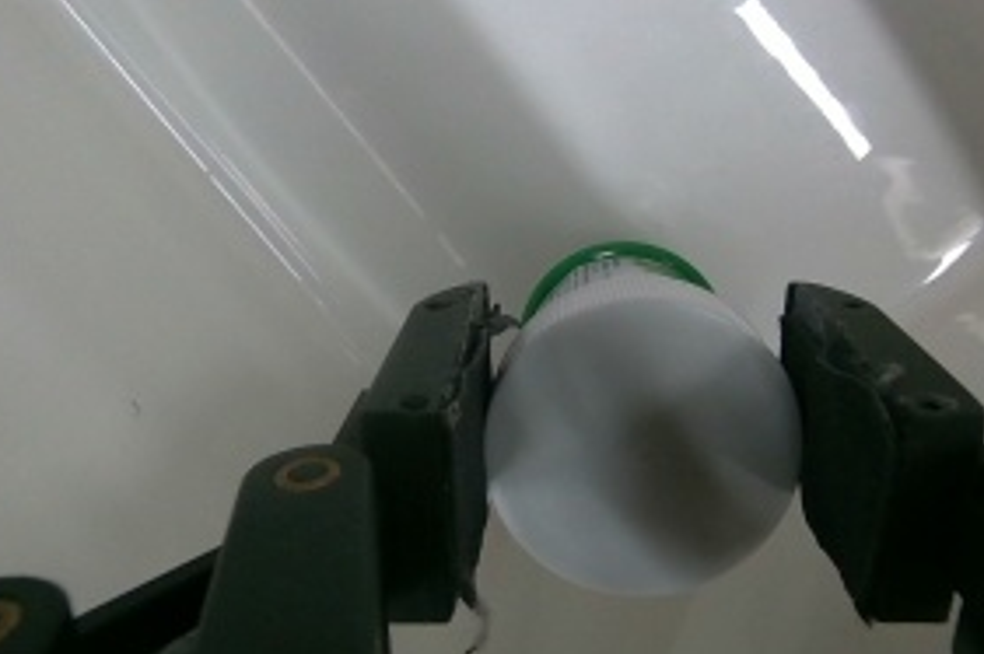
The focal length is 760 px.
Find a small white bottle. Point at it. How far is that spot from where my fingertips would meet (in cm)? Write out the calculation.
Where the fingertips would meet: pixel (636, 362), depth ≈ 11.2 cm
Small white bottle: pixel (642, 438), depth ≈ 8.6 cm
Forward = object depth − fingertip depth = 8.6 − 11.2 = -2.6 cm
Right of the fingertips ≈ -0.1 cm
Down from the fingertips ≈ 0.7 cm
Distance = √(forward² + right² + down²) = √((-2.6)² + (-0.1)² + 0.7²) = 2.7 cm
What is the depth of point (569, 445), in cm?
8.6
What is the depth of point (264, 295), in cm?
17.1
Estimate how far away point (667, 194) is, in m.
0.161
